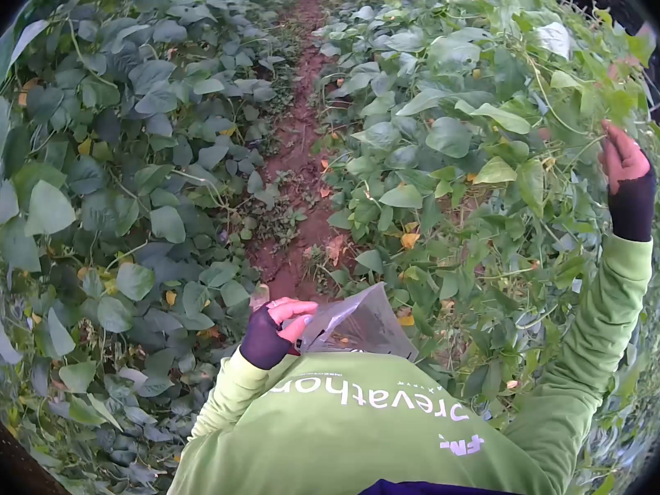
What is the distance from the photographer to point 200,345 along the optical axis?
917mm

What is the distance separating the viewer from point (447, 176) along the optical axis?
514 mm

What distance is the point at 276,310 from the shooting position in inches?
13.97

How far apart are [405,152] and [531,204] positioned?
1.071 feet

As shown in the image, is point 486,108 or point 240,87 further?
point 240,87

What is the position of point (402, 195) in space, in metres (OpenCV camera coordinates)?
(0.163, -0.116, 0.543)

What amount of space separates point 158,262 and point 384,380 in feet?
2.167

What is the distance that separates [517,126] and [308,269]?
1.248m

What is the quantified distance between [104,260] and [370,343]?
85.5cm

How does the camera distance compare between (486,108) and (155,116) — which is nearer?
(486,108)

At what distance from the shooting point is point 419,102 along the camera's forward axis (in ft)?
1.483

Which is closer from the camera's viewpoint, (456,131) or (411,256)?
(456,131)

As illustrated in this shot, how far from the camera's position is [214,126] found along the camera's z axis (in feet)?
3.005

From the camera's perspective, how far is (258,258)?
1.387 metres

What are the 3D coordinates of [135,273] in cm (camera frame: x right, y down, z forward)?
(-35.5, 4.8, 36.0)

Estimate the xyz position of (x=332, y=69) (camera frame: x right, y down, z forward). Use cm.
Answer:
(1.4, -111.8, 130.2)

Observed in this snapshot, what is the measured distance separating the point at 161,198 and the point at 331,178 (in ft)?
2.505

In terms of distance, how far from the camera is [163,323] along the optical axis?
681mm

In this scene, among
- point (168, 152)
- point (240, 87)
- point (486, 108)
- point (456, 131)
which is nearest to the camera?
point (486, 108)

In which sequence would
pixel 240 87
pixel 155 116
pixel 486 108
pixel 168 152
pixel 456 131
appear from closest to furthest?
1. pixel 486 108
2. pixel 456 131
3. pixel 155 116
4. pixel 168 152
5. pixel 240 87

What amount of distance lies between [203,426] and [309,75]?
237.5 centimetres

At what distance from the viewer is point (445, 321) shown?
0.715m

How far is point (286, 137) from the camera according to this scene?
161.7 cm
